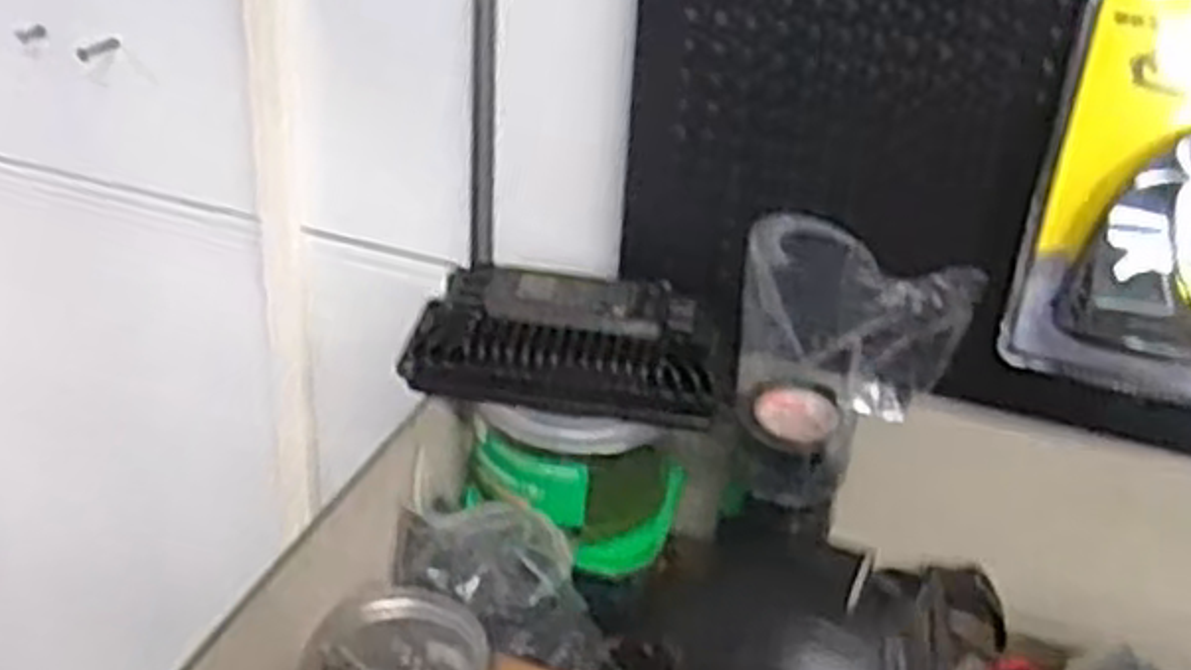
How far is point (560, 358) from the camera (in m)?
0.669
